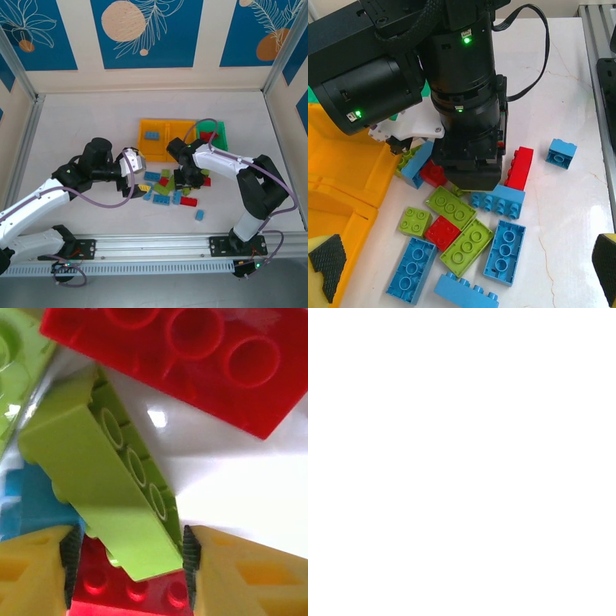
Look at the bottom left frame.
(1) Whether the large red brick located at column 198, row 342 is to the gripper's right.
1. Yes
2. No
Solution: 1
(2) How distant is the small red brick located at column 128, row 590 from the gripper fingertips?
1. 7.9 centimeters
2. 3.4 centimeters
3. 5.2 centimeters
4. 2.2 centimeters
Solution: 2
